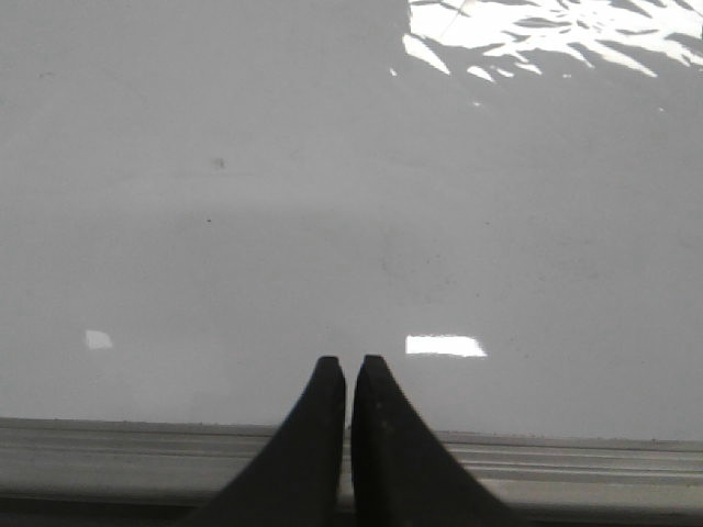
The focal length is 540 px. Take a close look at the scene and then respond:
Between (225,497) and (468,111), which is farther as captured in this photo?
(468,111)

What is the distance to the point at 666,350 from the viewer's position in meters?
0.148

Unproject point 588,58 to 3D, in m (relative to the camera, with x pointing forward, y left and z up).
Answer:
(0.166, -0.072, 0.056)

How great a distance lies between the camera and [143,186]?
0.158m

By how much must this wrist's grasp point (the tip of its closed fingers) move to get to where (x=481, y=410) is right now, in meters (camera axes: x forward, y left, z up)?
(0.028, -0.035, -0.012)

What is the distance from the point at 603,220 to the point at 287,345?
96 millimetres

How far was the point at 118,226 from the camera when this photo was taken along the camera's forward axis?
0.155 metres

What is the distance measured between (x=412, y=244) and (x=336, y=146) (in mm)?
37

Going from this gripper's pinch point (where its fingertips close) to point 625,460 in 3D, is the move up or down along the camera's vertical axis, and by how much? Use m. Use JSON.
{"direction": "down", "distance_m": 0.024}

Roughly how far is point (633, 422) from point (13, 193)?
182 millimetres

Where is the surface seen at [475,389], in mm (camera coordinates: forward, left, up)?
(145, -33, -39)

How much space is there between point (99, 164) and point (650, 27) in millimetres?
172

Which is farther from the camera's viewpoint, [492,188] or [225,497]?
[492,188]

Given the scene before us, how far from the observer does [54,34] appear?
6.58 inches

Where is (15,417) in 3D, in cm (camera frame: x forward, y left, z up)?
(15.0, 9.2, -4.8)

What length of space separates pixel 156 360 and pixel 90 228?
42 mm

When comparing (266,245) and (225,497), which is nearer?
(225,497)

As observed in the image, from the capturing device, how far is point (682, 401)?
14.3cm

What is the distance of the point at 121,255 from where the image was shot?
0.154 m

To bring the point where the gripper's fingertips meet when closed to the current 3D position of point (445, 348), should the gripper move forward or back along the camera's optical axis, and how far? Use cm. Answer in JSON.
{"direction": "forward", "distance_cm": 3.0}

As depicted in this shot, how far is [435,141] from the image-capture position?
16.1 cm

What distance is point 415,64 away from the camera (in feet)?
0.543

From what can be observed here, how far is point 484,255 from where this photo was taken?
15.2 cm

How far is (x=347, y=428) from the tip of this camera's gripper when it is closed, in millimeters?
7

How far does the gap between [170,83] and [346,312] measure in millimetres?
87
